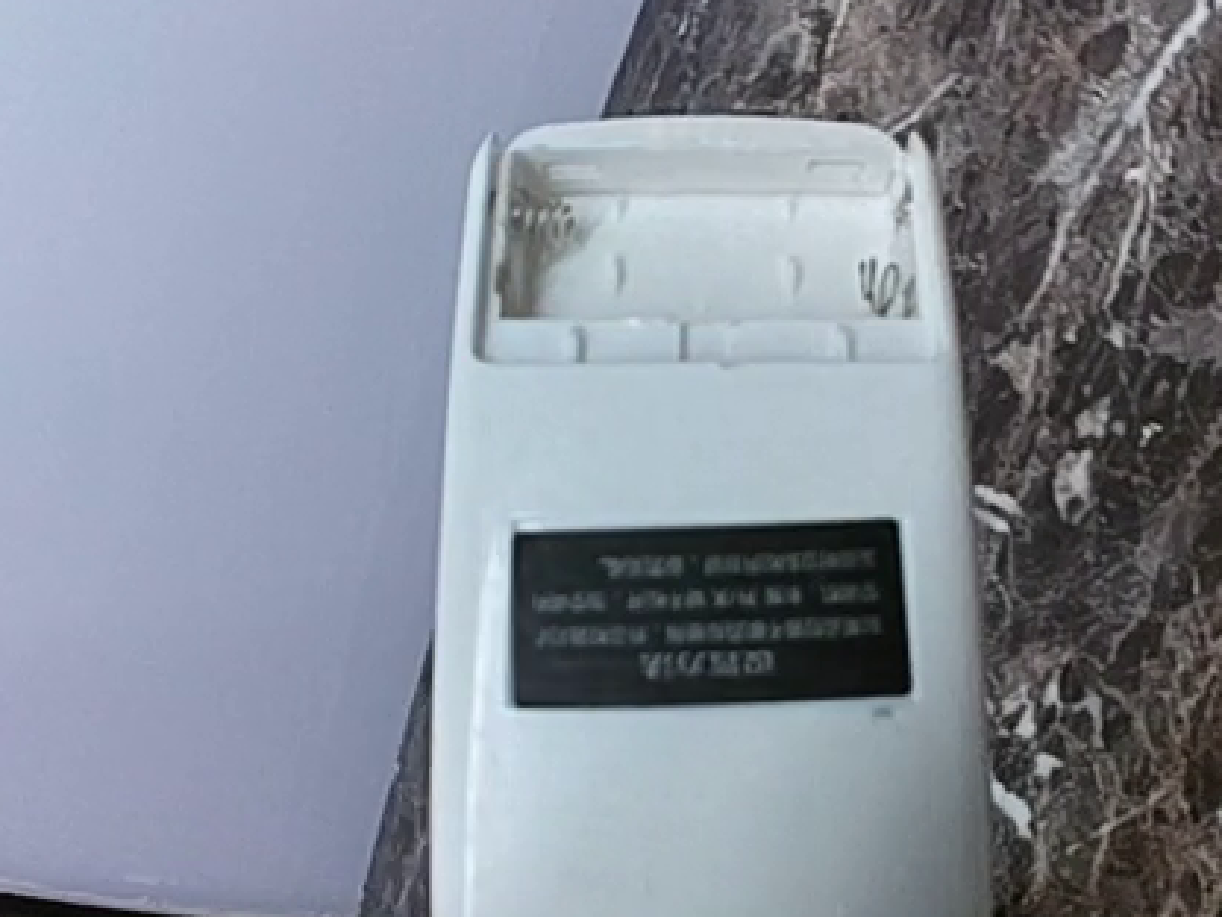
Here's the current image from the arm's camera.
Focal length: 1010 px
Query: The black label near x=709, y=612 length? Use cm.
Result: Roughly 4 cm.
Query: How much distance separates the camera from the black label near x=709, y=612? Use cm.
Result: Roughly 9 cm.
